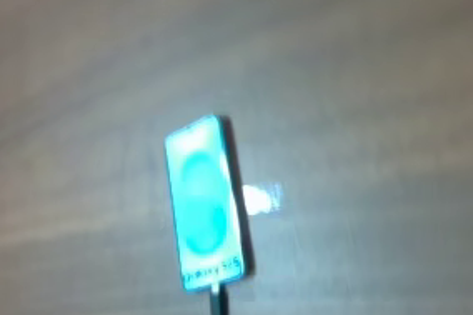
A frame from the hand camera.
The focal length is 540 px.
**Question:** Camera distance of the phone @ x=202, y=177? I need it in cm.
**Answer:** ~47.3 centimeters

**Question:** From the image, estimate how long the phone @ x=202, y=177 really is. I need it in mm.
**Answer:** ~148 millimeters

